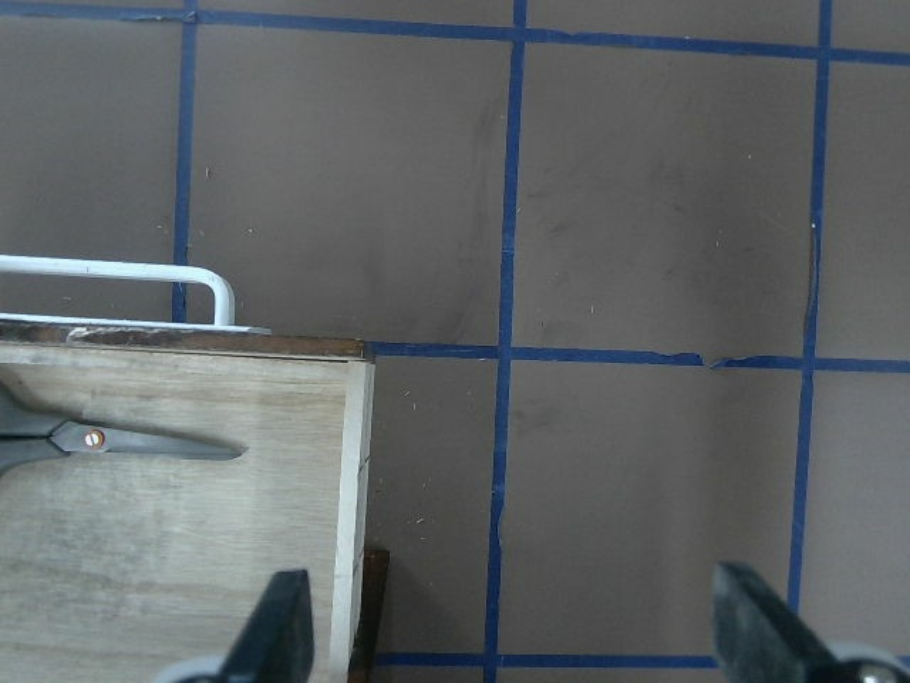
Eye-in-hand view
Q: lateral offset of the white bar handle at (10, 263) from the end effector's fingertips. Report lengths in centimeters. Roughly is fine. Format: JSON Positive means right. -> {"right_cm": -25}
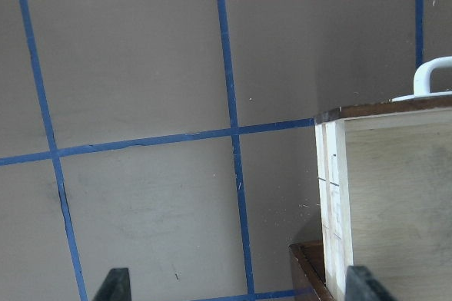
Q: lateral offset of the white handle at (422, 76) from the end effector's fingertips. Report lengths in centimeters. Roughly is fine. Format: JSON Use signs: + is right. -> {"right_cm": 17}
